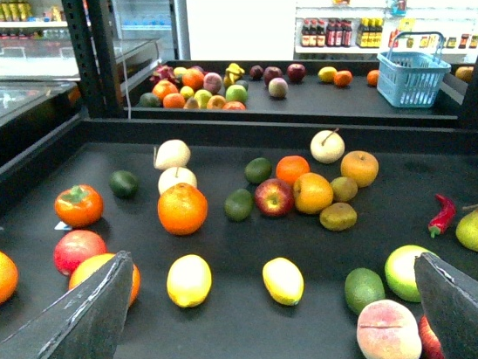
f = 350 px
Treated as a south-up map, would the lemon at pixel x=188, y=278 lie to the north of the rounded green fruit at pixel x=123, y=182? yes
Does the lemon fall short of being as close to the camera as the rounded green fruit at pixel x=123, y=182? no
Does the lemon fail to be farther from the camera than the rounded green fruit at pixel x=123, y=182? yes
